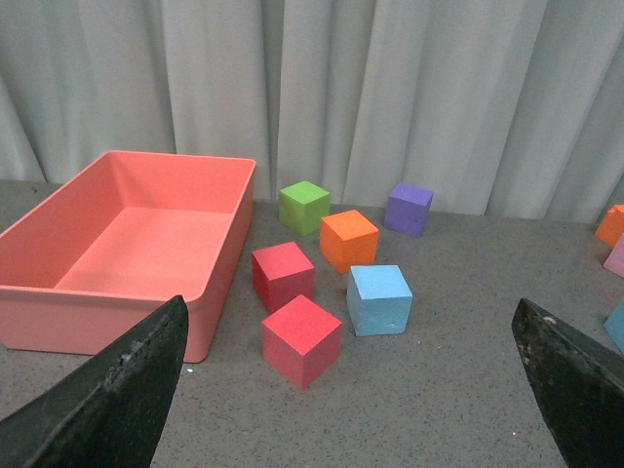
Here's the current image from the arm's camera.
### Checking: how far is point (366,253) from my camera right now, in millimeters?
Close to 554 millimeters.

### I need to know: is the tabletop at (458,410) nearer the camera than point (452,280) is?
yes

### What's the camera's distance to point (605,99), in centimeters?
61.6 centimeters.

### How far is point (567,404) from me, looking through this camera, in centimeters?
Depth: 8.1 centimeters.

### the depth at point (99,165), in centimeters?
It's about 59.0 centimeters away.

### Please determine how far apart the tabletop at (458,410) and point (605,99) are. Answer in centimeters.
It's about 56.1 centimeters.

